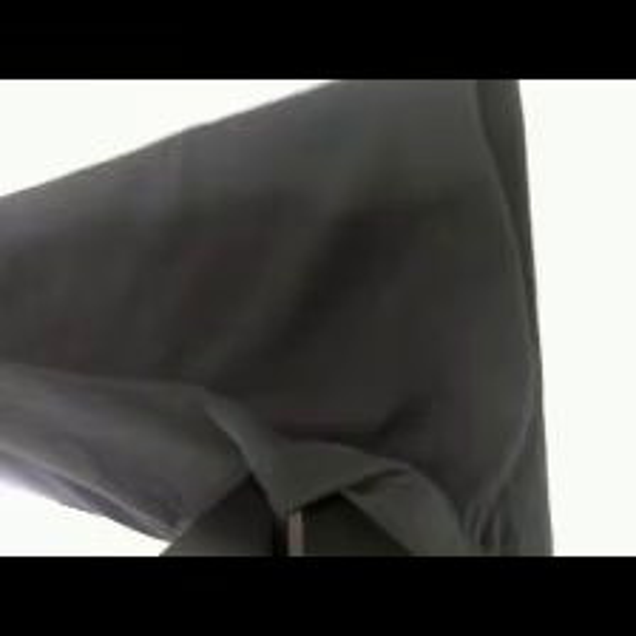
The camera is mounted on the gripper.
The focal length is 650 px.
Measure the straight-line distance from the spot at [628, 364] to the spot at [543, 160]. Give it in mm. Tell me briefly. Close to 60mm.
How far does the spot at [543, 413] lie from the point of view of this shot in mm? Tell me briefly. It's about 188mm away.
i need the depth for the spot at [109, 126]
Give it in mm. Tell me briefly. It's 279mm away.
